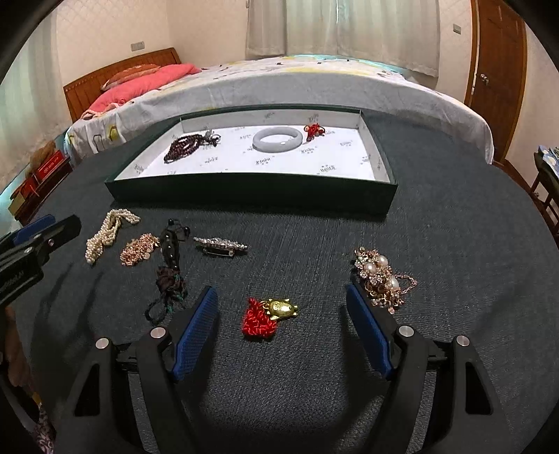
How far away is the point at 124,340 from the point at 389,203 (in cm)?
23.8

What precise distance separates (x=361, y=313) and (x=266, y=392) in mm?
69

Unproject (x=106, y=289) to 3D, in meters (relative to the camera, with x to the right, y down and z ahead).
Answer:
(-0.159, 0.050, 0.140)

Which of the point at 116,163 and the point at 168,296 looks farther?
the point at 116,163

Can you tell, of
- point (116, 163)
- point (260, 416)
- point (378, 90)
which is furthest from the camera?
point (378, 90)

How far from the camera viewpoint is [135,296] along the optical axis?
0.450 feet

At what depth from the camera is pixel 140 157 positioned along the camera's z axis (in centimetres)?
25.9

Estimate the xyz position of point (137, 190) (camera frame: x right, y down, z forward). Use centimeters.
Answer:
(-16.5, -5.0, 20.0)

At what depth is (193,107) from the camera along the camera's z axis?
539 millimetres

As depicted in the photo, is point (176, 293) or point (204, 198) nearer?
point (176, 293)

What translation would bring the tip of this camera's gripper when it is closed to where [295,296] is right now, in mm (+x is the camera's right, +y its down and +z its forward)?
(7, 4, 6)

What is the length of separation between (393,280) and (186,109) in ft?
2.318

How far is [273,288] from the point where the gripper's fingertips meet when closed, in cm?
1.3

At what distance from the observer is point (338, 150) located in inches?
10.09

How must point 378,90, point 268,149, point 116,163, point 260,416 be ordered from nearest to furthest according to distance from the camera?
point 260,416, point 268,149, point 116,163, point 378,90

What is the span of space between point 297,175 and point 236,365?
0.139 metres

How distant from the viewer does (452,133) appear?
0.384 m

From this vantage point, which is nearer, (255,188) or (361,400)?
(361,400)

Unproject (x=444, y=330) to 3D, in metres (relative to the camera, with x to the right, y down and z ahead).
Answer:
(0.111, 0.066, 0.105)

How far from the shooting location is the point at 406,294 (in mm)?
128

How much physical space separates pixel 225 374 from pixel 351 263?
0.371 ft

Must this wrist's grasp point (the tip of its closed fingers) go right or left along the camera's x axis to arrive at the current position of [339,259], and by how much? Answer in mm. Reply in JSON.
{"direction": "right", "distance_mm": 41}

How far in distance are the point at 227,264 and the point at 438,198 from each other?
0.229 m

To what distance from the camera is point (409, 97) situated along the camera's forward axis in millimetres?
380

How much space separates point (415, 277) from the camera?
0.443 ft

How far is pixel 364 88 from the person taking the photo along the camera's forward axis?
407 mm

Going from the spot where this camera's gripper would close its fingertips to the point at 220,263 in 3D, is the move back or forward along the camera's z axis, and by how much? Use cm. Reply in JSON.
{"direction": "forward", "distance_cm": 2.7}
